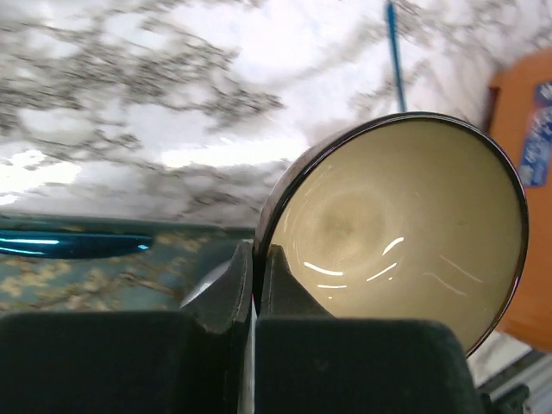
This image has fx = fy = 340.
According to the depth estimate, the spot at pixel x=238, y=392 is 68 millimetres from the camera.
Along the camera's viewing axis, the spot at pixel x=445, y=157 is 157 millimetres out.
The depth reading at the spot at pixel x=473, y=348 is 163 millimetres.
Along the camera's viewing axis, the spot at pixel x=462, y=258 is 178 millimetres out.
